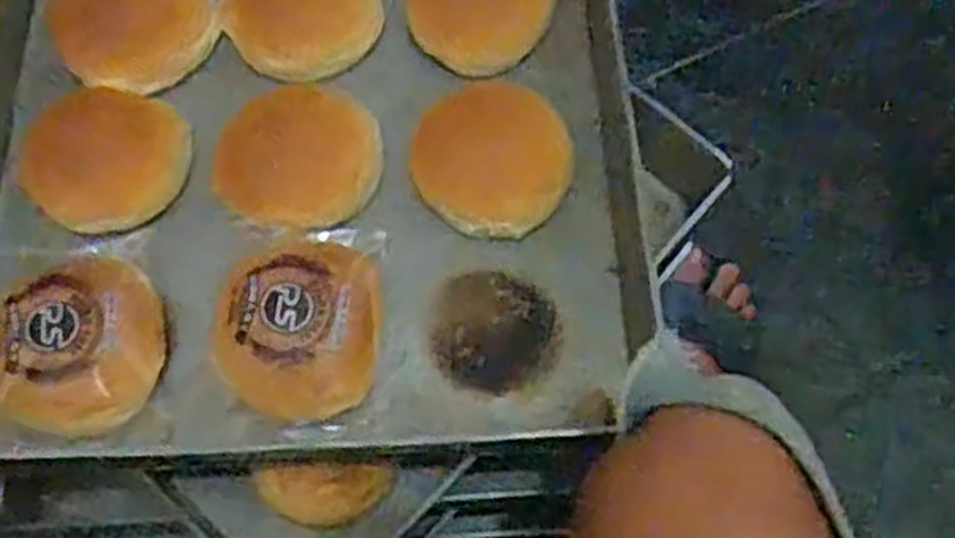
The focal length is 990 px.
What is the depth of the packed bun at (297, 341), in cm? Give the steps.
Edge pixels: (298, 238), (298, 422)
Physical size ≈ 10.6 cm
Size in pixels = 422 − 238 = 184 px
Distance = focal length × physical size ÷ size in pixels = 990 × 10.6 ÷ 184 = 57.0 cm
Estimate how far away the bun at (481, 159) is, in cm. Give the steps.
Edge pixels: (408, 161), (574, 161)
Physical size ≈ 10.6 cm
Size in pixels = 574 − 408 = 166 px
Distance = focal length × physical size ÷ size in pixels = 990 × 10.6 ÷ 166 = 63.2 cm
